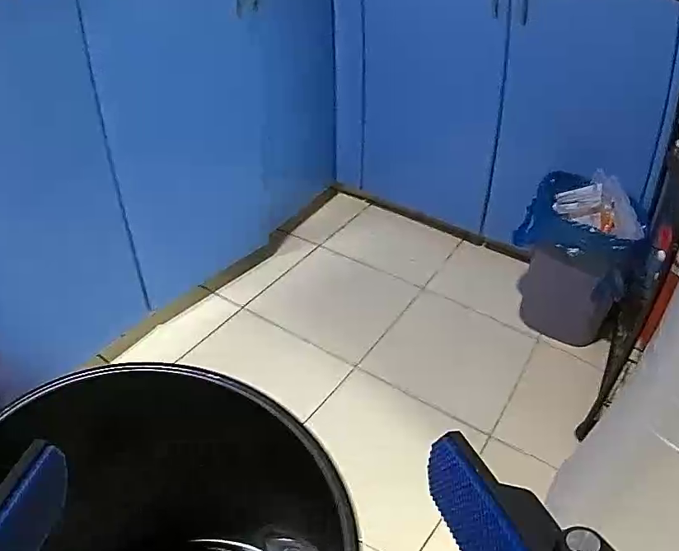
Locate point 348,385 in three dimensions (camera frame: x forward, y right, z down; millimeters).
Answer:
(940, 19, 205)

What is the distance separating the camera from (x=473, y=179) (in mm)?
1219

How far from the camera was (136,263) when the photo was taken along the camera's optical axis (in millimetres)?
921

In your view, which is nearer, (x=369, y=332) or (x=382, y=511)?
(x=382, y=511)

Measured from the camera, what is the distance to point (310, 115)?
1.238 metres

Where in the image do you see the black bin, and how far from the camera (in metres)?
(313, 444), 0.232 metres

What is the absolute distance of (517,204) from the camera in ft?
3.870

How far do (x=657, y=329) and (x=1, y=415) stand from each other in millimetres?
686

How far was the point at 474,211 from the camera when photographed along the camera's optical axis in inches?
49.89

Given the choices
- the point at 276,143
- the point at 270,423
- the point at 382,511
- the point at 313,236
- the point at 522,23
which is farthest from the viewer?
the point at 313,236

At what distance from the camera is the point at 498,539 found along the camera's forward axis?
0.079 meters

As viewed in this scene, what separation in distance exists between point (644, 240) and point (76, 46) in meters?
1.039

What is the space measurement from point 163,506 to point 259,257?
36.97 inches

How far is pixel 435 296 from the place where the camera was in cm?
115.1

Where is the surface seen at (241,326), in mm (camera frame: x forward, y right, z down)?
(1054, -206, 108)

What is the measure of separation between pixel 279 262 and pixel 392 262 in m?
0.278

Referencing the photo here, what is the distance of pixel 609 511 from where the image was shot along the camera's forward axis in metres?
0.571

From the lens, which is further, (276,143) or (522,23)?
(276,143)
